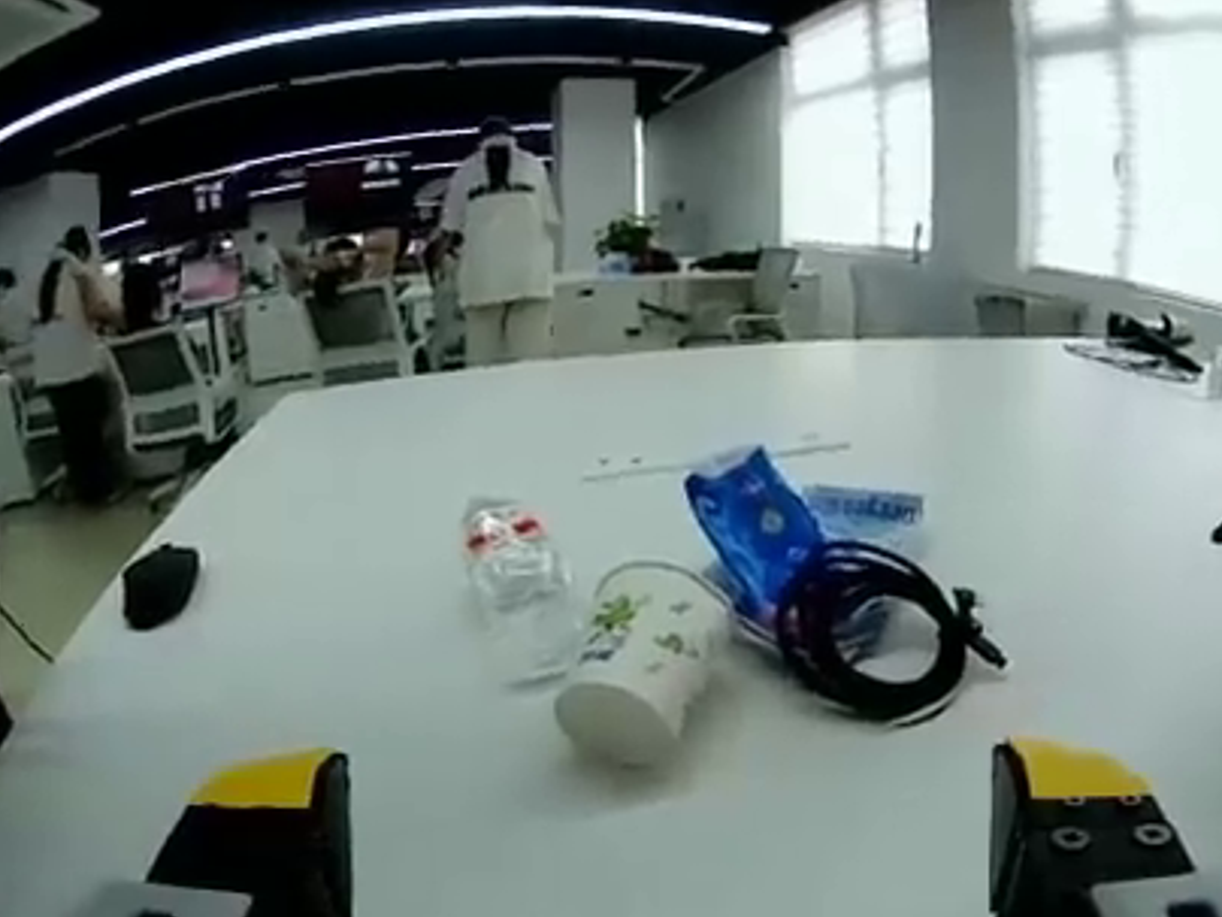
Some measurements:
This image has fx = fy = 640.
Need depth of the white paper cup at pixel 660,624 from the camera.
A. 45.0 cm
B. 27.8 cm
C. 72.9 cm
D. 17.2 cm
B
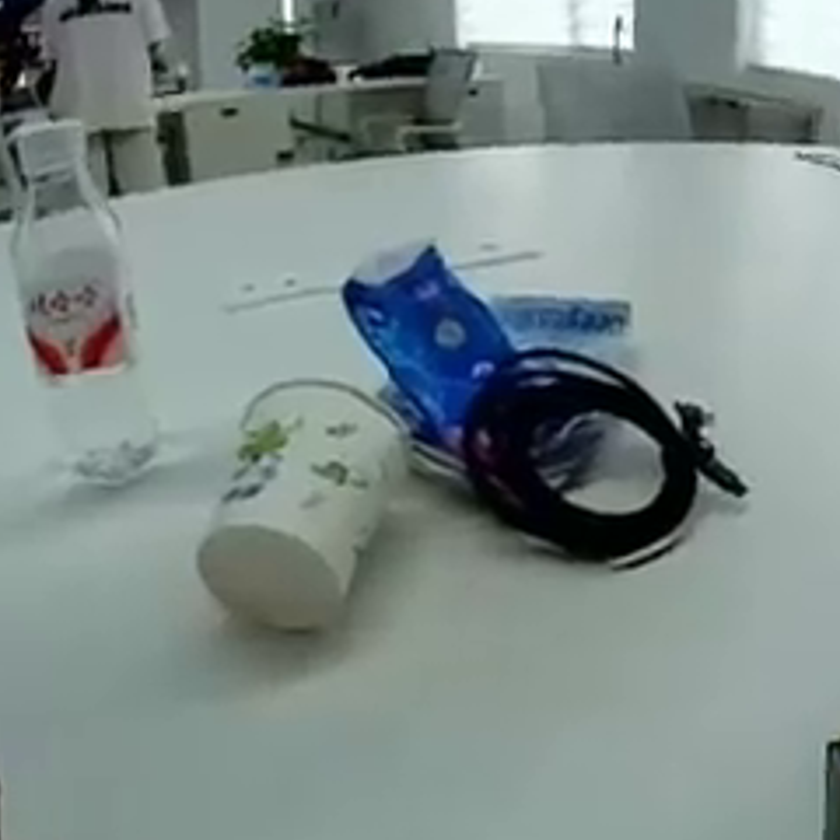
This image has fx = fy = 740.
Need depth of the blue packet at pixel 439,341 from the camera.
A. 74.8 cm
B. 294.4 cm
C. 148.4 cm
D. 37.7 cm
D
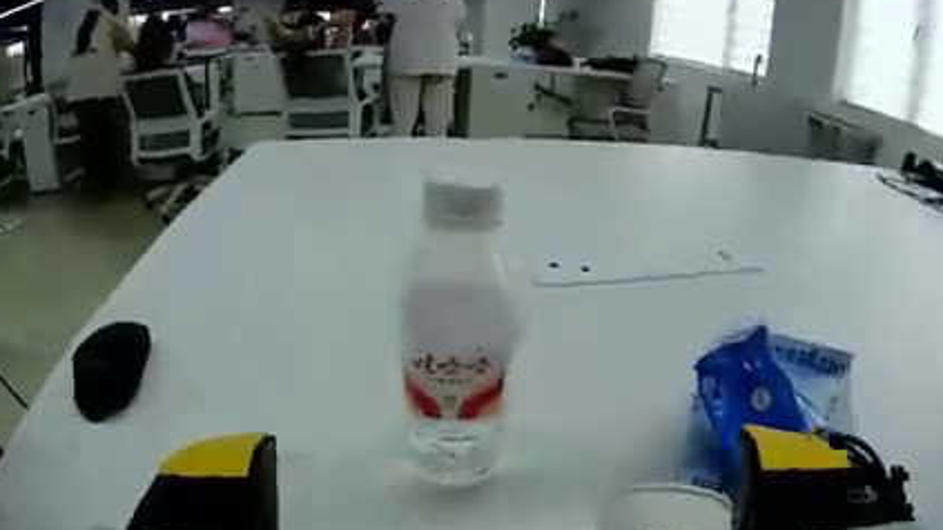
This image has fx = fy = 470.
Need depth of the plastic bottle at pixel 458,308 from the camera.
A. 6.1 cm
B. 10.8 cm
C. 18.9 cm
C
